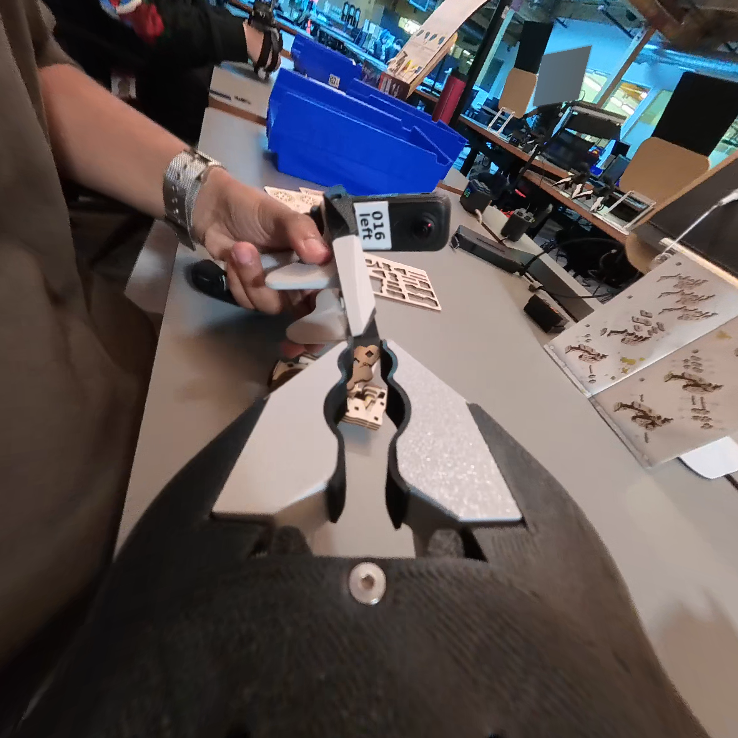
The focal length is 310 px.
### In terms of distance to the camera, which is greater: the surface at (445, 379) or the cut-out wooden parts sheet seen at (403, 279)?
Looks like the cut-out wooden parts sheet seen at (403, 279).

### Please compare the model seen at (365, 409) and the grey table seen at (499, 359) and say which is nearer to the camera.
the model

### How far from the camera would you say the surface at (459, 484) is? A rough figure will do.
Somewhere near 7 cm.

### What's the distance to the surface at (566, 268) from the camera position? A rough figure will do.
Approximately 222 cm.

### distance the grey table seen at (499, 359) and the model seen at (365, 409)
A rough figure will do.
21 cm or so.

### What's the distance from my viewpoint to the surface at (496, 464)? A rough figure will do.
Roughly 7 cm from the viewpoint.

